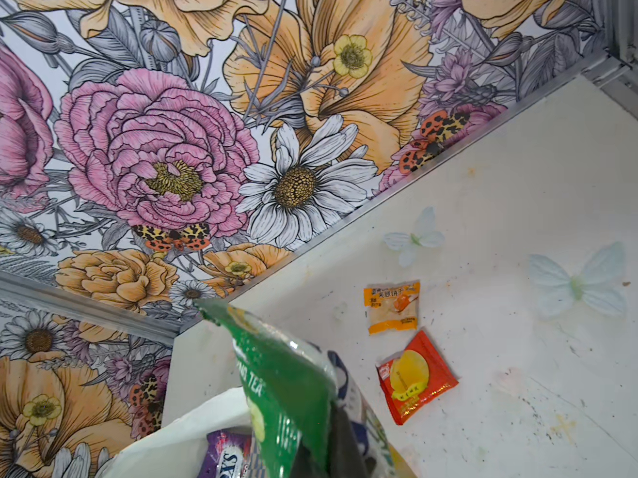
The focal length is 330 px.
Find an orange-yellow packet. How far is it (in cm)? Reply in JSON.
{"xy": [392, 303], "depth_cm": 53.8}
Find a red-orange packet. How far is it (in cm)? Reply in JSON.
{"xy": [415, 376], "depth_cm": 46.4}
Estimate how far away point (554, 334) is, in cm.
40.0
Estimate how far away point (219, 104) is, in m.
0.52
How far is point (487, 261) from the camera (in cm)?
48.8
